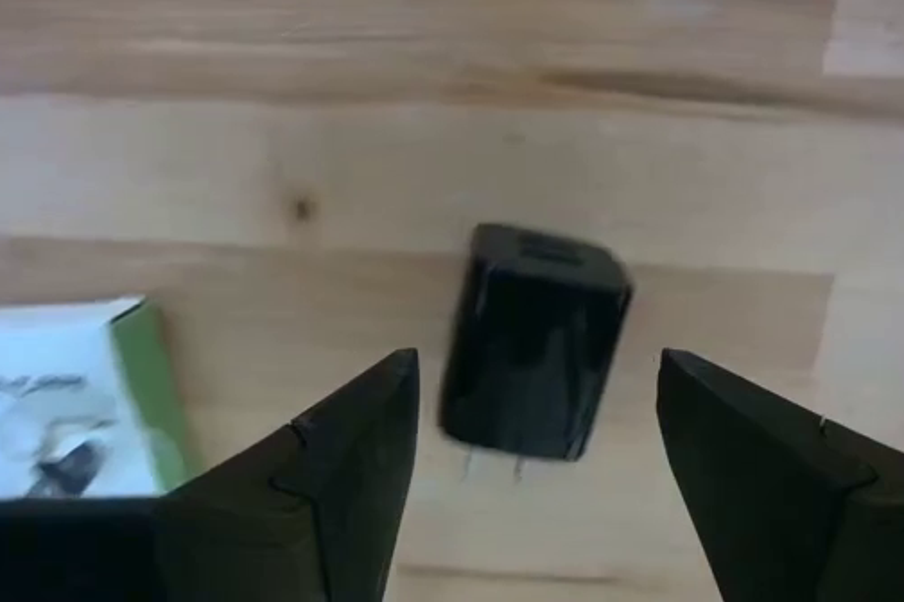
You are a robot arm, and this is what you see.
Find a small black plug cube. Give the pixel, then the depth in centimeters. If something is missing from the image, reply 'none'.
(535, 364), 12.0 cm
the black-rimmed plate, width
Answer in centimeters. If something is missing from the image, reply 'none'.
none
